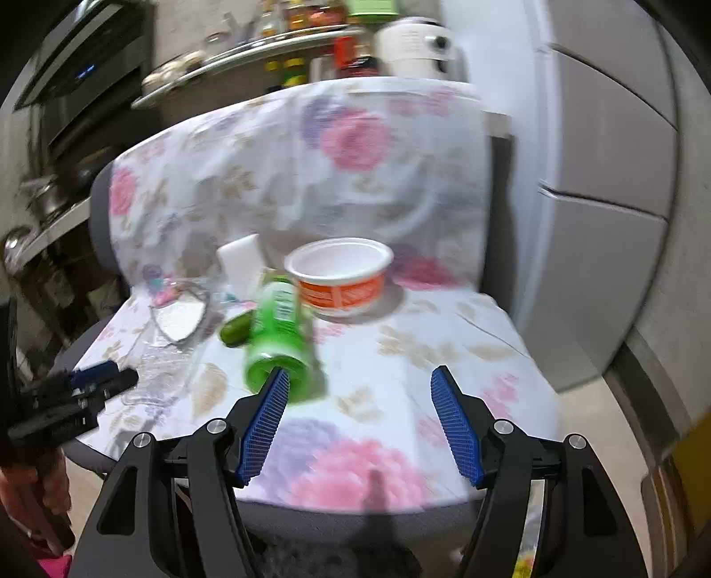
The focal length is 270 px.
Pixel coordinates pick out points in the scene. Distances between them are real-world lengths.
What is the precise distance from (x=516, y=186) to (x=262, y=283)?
0.518 m

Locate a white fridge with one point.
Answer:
(599, 177)

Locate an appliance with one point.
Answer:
(413, 48)

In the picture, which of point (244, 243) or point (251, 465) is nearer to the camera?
point (251, 465)

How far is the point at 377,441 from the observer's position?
21.7 centimetres

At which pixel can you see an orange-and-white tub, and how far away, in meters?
[339,277], 0.328 meters

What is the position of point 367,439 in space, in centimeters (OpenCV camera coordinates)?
(0.8, 11.9, 22.0)

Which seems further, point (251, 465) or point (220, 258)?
point (220, 258)

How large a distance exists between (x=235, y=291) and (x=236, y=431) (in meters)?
0.411

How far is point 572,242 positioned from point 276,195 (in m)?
0.532

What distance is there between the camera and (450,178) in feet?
1.204

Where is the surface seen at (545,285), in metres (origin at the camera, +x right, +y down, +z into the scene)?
(0.367, -0.036, 0.444)

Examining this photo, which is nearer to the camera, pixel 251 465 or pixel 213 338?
pixel 251 465

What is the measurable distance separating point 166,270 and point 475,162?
58.8 centimetres

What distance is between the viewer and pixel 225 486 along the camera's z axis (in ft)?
0.162

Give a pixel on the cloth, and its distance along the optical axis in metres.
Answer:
[310, 169], 0.383 metres

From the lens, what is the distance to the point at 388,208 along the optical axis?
1.318 ft

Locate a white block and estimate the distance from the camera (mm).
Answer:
(242,262), 417 mm

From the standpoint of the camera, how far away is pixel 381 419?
0.237m

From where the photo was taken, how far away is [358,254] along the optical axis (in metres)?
0.425

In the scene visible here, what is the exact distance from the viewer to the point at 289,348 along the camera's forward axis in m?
0.241

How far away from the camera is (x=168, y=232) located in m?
0.404
